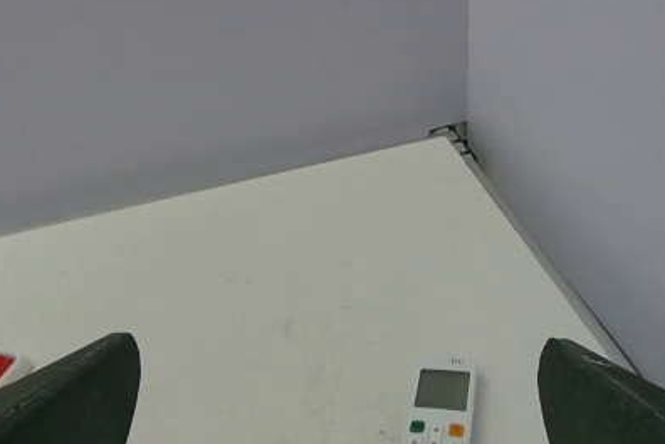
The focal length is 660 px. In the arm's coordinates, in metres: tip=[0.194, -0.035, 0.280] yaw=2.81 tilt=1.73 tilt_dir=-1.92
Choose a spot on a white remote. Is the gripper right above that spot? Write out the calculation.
White remote: at (437, 439)
Going straight down, the gripper lands: below the picture
Offset right in the picture ~ 0.028 m
Offset up in the picture ~ 0.156 m
Picture right, in the arm's axes = (cos(yaw), sin(yaw)) = (cos(2.81), sin(2.81)) = (-0.946, 0.326)
Picture up, in the arm's axes = (-sin(yaw), cos(yaw)) = (-0.326, -0.946)
Move = offset right * picture right + offset up * picture up = 0.028 * (-0.946, 0.326) + 0.156 * (-0.326, -0.946) = (-0.077, -0.138) m
Target = tip + move = (0.194, -0.035) + (-0.077, -0.138) = (0.117, -0.173) m
Length of the move = sqrt((-0.077)**2 + (-0.138)**2) = 0.158 m
Lined up (within 0.02 m)? 0.158 >= 0.02, so no
